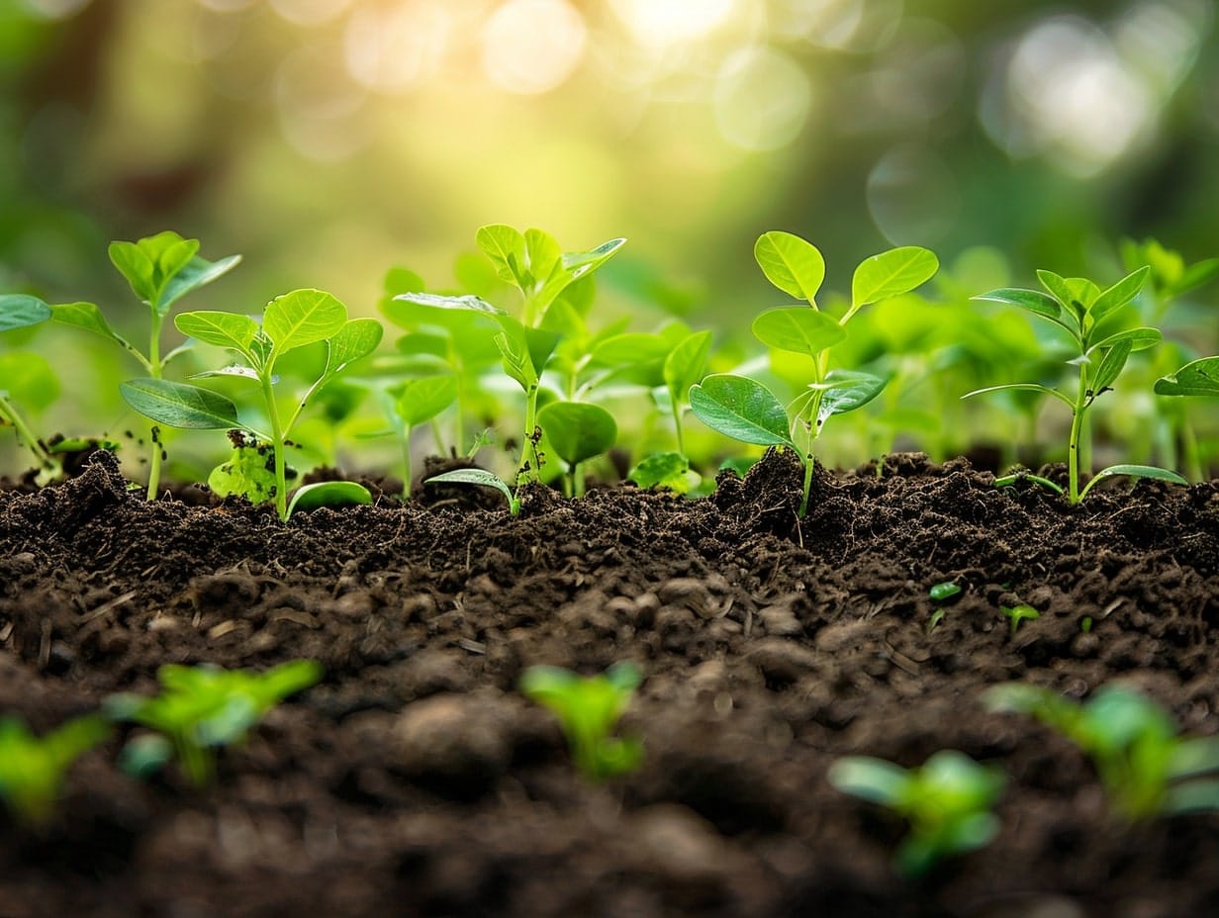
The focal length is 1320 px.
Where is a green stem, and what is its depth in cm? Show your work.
Pixel: (152, 429)
Endpoints: (155, 310), (155, 498)
Size in pixels = 498 − 310 = 188 px
True size ≈ 5.1 cm
Depth = focal length × true size / size in pixels = 1320 × 5.1 / 188 = 35.8 cm
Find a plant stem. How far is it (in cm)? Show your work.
Pixel: (276, 442)
Endpoints: (266, 367), (285, 518)
Size in pixels = √((285 − 266)² + (518 − 367)²) = 152 px
True size ≈ 3.9 cm
Depth = focal length × true size / size in pixels = 1320 × 3.9 / 152 = 33.9 cm
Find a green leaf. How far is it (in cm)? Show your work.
Pixel: (179, 404)
Endpoints: (119, 389), (240, 422)
Size in pixels = √((240 − 119)² + (422 − 389)²) = 125 px
True size ≈ 3.2 cm
Depth = focal length × true size / size in pixels = 1320 × 3.2 / 125 = 33.8 cm
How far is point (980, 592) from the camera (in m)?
0.307
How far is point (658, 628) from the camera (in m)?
0.287
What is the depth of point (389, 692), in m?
0.267
